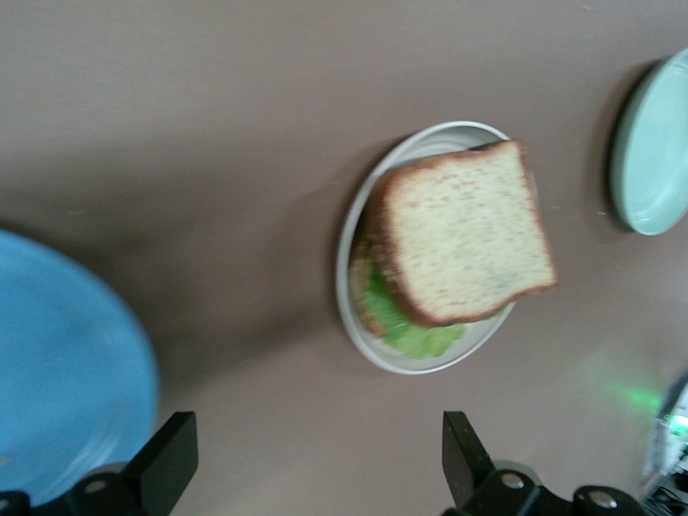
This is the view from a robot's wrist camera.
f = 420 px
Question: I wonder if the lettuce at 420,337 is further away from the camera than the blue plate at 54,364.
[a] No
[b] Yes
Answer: b

